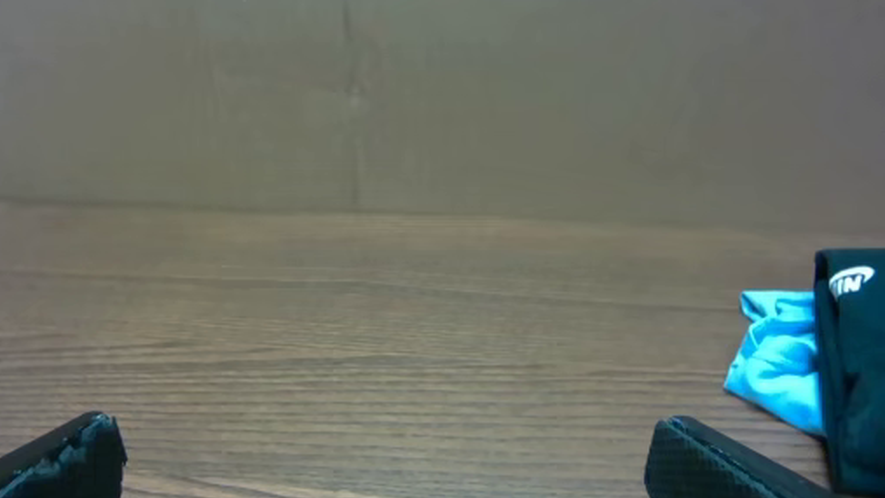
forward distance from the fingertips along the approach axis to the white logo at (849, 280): 23.9 centimeters
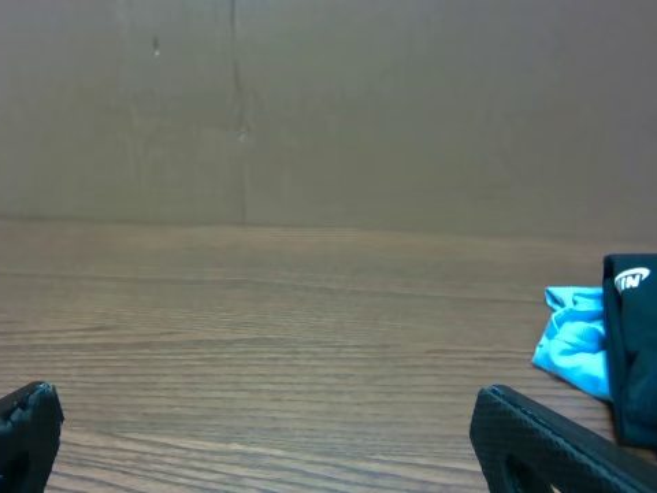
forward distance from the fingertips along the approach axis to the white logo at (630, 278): 23.9 centimeters
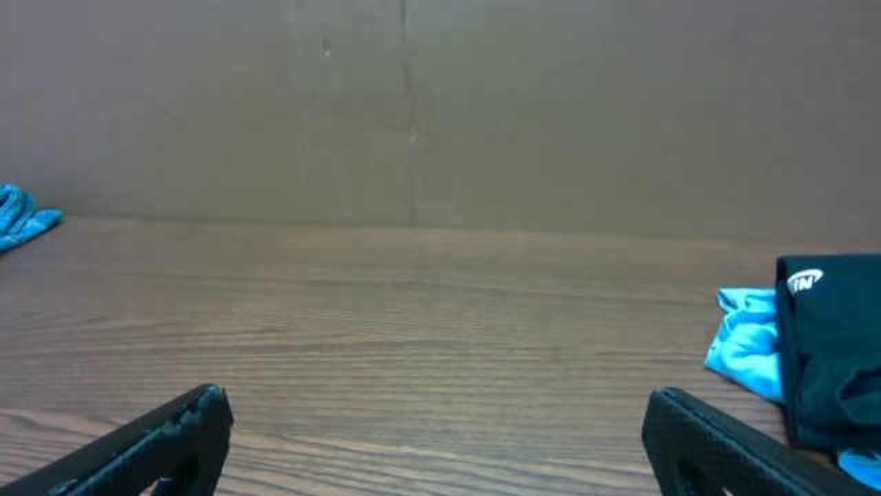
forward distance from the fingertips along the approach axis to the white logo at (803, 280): 23.9 centimeters
